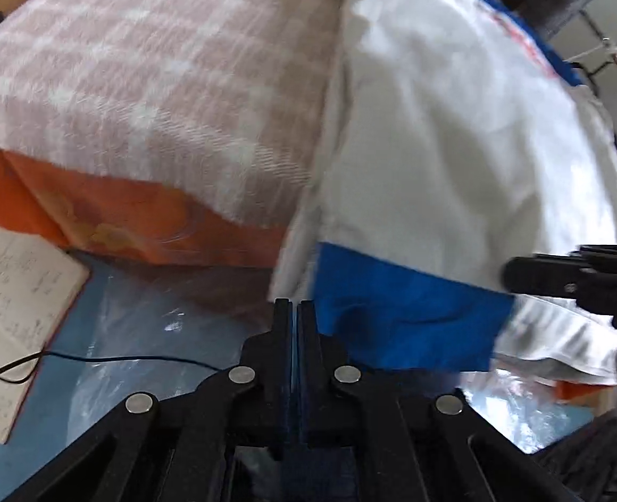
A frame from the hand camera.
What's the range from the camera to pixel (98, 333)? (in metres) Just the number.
0.326
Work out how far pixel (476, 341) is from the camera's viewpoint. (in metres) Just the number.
0.187
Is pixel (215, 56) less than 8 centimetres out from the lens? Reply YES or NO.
NO
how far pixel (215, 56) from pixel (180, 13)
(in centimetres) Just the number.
5.3
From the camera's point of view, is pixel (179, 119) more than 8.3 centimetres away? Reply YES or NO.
YES
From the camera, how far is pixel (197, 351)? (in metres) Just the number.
0.377
